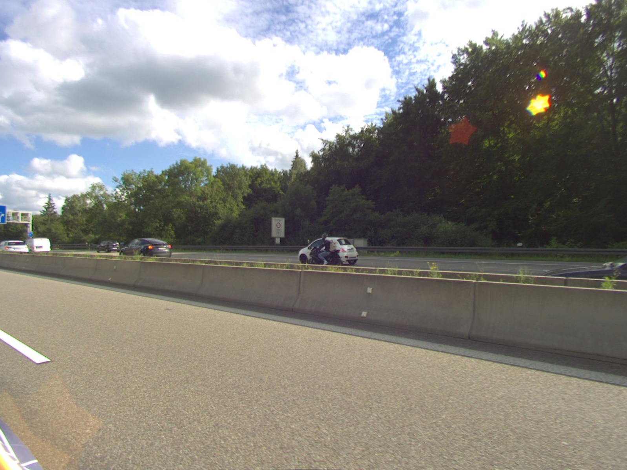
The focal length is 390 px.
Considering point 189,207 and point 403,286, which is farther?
point 189,207

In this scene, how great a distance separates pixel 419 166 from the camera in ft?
137

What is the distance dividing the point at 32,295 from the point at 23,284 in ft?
12.1

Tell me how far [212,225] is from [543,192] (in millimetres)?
40546

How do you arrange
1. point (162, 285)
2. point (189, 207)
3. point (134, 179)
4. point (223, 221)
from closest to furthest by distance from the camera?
1. point (162, 285)
2. point (223, 221)
3. point (189, 207)
4. point (134, 179)

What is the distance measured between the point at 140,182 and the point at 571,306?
82.2 metres

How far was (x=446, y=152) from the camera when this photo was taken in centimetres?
3911

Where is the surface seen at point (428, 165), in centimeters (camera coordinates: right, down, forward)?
(1279, -749, 4354)

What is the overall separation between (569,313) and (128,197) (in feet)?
256

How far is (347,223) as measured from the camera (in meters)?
40.3

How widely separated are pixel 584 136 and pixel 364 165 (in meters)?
26.0

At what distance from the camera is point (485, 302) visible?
223 inches

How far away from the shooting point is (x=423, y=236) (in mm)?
33234

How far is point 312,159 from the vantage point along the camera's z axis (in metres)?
59.7

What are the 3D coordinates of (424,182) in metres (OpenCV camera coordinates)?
(12.73, -5.88, 44.96)

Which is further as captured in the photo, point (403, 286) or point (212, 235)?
point (212, 235)

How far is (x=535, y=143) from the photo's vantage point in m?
31.0

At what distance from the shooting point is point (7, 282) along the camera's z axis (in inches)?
582

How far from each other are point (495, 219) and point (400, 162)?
1195 cm

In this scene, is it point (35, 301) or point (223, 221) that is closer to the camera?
point (35, 301)

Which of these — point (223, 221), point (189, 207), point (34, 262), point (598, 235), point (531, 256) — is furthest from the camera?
point (189, 207)

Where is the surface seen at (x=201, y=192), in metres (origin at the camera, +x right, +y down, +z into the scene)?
(-16.68, -6.19, 57.70)

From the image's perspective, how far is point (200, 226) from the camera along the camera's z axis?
55714 millimetres
